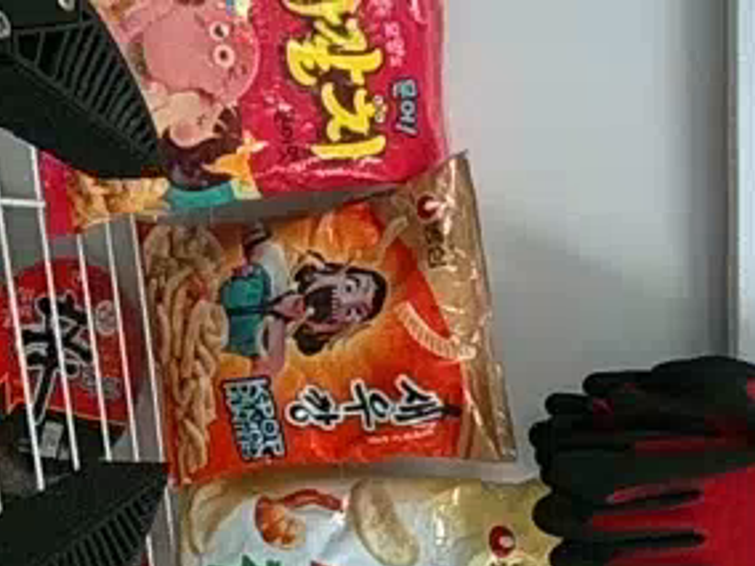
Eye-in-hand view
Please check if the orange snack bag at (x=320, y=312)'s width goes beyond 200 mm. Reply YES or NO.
NO
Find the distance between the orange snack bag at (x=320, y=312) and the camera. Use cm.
32.5 cm
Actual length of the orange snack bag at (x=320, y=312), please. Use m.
0.205 m
